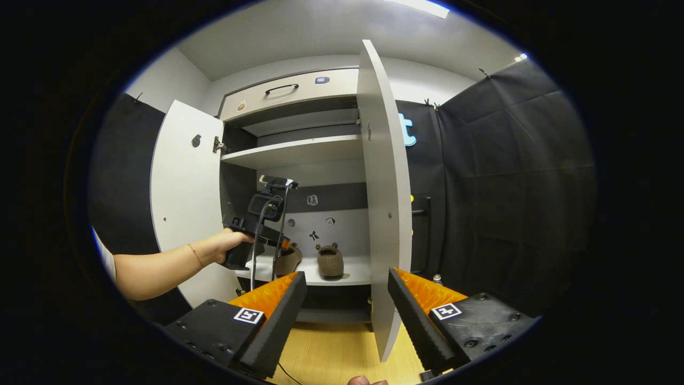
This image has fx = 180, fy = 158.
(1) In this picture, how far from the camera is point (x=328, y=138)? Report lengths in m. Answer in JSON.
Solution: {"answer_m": 0.437}
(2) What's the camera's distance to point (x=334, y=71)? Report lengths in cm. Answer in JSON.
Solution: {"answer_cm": 41.0}
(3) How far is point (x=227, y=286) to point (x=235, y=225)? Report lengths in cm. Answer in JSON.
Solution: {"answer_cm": 32.9}
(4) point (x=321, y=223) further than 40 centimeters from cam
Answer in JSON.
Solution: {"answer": true}
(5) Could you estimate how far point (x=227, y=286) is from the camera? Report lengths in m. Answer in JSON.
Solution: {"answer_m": 0.385}
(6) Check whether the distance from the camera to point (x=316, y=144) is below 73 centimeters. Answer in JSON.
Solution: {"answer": true}
